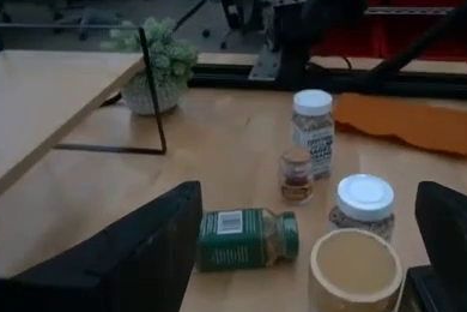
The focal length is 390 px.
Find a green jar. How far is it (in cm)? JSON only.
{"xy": [247, 237], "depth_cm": 35.6}
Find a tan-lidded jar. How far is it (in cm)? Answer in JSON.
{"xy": [357, 273], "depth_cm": 24.3}
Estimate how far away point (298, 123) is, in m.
0.45
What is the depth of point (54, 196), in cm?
47.1
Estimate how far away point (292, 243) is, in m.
0.36
